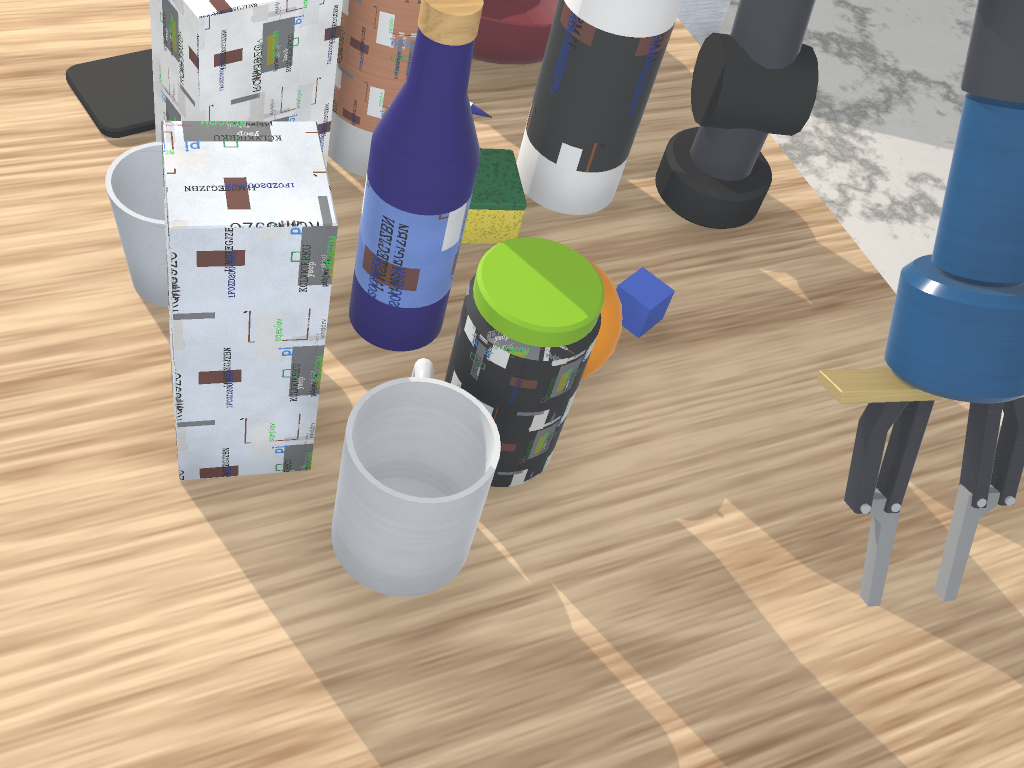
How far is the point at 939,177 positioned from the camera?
2004 mm

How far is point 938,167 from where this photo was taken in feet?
6.635

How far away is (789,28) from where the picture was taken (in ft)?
2.485

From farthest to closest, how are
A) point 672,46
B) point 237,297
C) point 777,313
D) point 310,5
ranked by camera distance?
point 672,46
point 777,313
point 310,5
point 237,297

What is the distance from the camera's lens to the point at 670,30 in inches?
29.08

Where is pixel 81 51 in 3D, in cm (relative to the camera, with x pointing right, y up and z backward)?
(-31.1, 24.0, -84.1)

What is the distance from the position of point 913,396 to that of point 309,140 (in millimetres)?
297

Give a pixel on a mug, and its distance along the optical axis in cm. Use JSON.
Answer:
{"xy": [417, 459], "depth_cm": 64.4}

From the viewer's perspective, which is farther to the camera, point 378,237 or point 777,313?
point 777,313

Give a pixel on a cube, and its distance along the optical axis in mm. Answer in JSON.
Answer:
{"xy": [643, 301], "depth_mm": 752}

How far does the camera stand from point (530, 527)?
2.160 feet

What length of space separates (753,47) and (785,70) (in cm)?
2.7

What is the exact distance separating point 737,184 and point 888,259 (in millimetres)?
1090

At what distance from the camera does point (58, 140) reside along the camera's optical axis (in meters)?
0.779

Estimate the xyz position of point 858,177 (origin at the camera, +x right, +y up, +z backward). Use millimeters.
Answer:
(583, 348, -1958)

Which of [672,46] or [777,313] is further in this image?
[672,46]

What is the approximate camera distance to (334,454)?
2.176ft

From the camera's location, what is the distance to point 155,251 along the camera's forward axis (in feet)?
2.167

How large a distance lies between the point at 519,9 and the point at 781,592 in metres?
0.556
